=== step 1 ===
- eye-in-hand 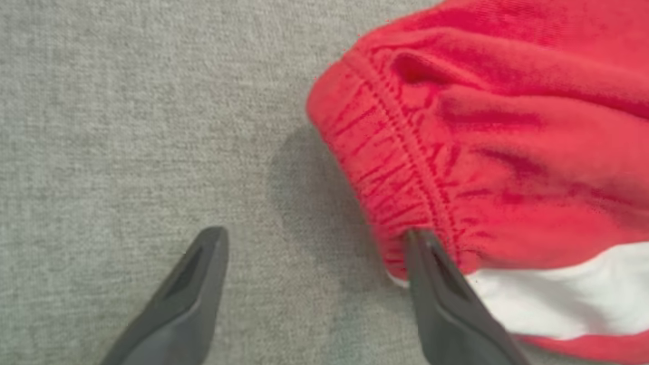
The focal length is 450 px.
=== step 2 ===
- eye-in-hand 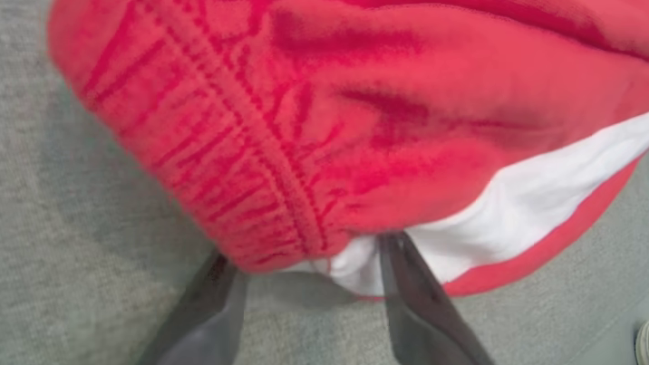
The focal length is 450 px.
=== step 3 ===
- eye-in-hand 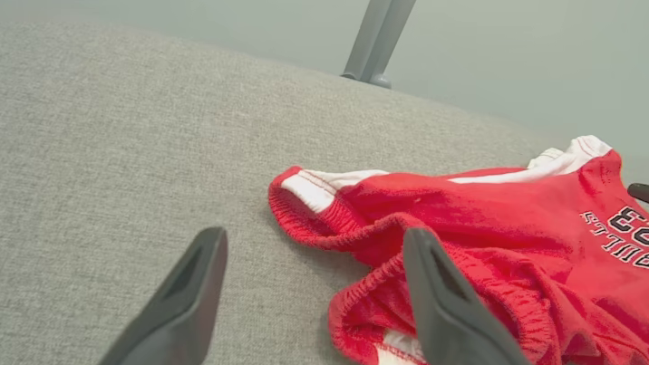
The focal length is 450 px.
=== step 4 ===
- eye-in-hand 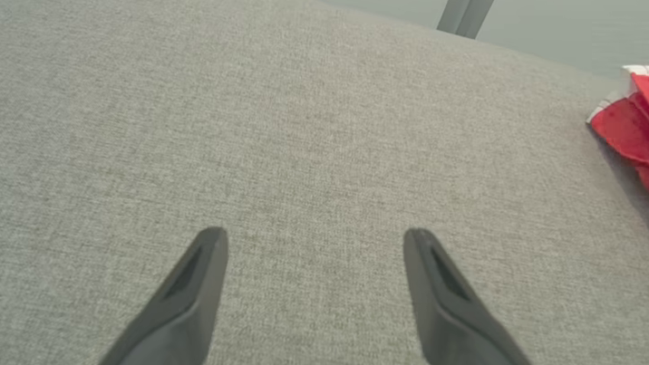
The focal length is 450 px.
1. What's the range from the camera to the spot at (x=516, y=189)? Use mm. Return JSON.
{"estimate_mm": 225}
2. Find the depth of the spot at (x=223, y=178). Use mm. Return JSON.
{"estimate_mm": 185}
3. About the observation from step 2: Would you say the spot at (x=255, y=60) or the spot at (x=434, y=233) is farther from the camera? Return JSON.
{"estimate": "spot at (x=434, y=233)"}
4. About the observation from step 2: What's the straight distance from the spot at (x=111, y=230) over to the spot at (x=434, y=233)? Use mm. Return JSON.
{"estimate_mm": 72}
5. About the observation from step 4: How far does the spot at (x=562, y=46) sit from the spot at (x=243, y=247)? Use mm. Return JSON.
{"estimate_mm": 738}
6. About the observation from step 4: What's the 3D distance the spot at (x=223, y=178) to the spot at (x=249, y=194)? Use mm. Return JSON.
{"estimate_mm": 14}
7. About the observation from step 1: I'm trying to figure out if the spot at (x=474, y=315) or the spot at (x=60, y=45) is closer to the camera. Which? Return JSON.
{"estimate": "spot at (x=474, y=315)"}
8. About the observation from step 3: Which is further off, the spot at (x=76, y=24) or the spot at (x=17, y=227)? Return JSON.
{"estimate": "spot at (x=76, y=24)"}
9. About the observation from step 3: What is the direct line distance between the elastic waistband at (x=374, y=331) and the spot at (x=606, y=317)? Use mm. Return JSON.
{"estimate_mm": 115}
